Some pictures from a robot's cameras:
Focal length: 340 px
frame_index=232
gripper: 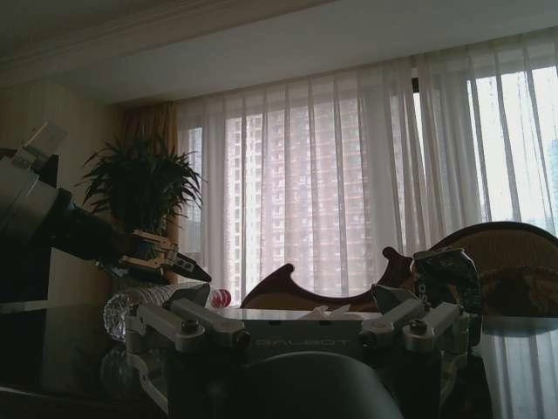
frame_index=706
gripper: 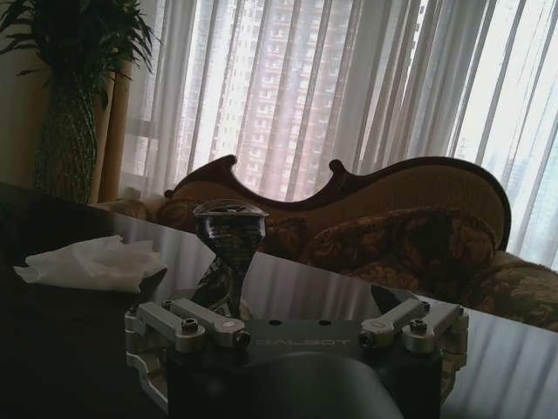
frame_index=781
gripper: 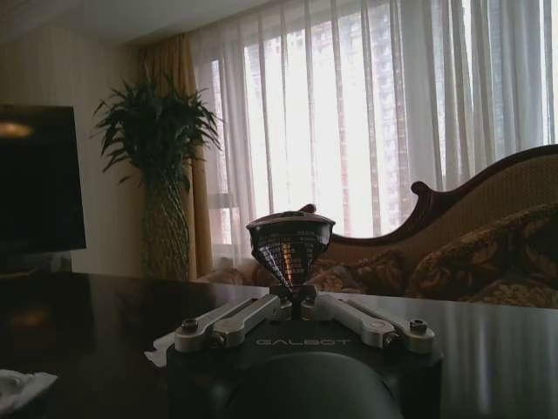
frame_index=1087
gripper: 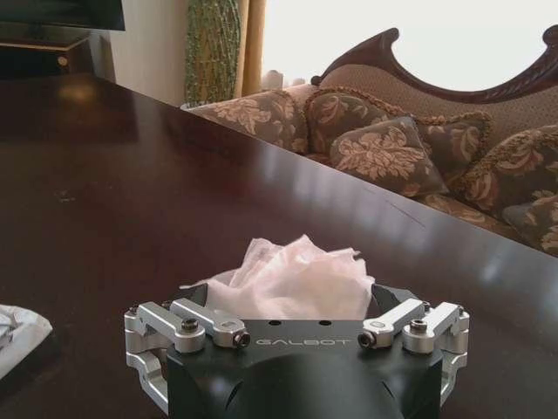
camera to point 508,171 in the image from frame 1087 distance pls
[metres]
The camera is 1.04 m from point 508,171 in the image from frame 1087.
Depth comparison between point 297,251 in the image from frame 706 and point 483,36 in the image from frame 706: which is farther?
Point 483,36 in the image from frame 706 is deeper.
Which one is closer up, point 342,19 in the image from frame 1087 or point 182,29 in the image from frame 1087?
I'd say point 342,19 in the image from frame 1087.
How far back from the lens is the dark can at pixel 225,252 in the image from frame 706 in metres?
It's roughly 0.22 m from the lens.
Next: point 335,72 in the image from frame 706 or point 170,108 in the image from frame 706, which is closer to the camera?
It's point 335,72 in the image from frame 706.
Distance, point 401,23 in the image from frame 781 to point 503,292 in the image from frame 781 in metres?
About 1.69 m, straight-line.
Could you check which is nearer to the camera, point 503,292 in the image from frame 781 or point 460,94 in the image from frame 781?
Point 503,292 in the image from frame 781 is the nearer one.
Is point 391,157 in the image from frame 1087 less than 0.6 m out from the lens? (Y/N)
N
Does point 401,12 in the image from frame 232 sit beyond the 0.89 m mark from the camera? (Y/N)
Y
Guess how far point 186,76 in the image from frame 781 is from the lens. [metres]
2.63 m or so.
